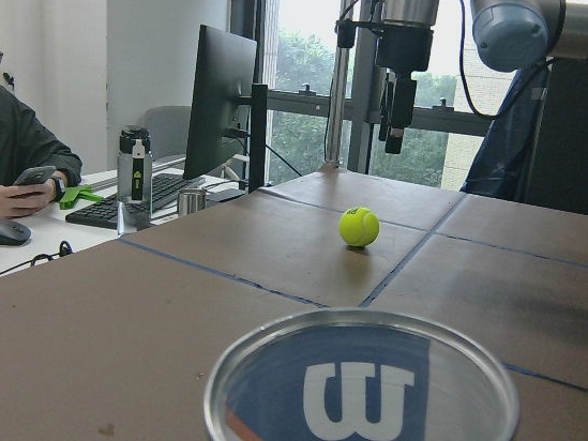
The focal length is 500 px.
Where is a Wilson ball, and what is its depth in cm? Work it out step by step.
Position in the image: (358, 226)
Opposite edges: (338, 226), (378, 226)
Span in the image = 378 - 338 = 40 px
Real span ≈ 6.4 cm
Distance from the camera = focal length * real span / span in the image = 500 * 6.4 / 40 = 80.0 cm
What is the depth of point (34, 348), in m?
0.478
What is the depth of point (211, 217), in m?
0.912
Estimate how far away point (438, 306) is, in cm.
63.9
